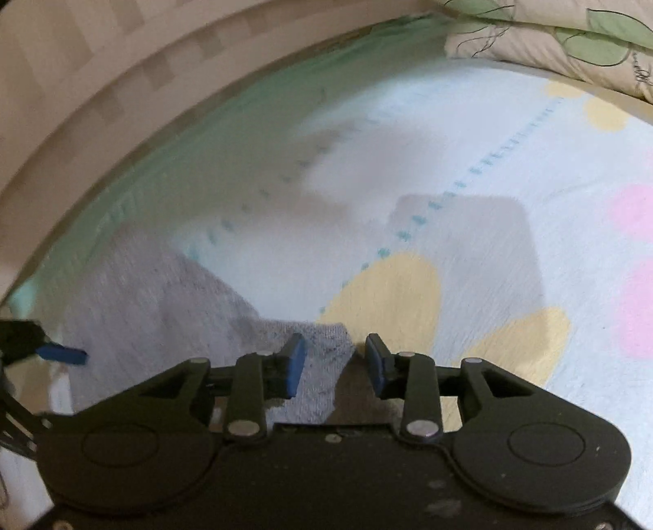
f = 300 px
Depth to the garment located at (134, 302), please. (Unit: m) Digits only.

0.265

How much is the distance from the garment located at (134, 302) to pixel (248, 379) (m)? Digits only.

0.263

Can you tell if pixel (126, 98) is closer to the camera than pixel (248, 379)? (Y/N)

N

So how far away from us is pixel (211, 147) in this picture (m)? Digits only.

0.508

